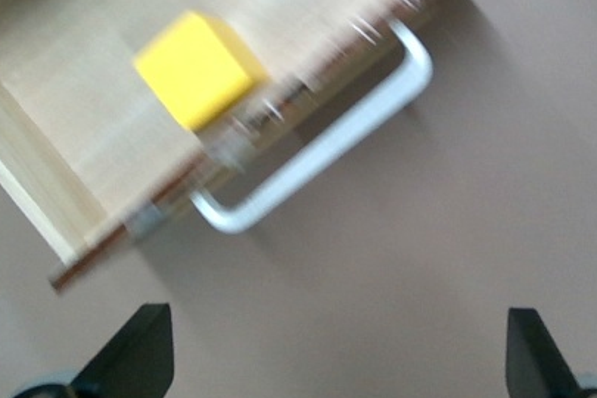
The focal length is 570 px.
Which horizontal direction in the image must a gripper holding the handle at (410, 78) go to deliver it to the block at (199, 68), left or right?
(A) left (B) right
A
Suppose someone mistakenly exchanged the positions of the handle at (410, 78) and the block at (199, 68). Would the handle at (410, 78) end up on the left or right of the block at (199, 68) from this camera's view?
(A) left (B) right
A
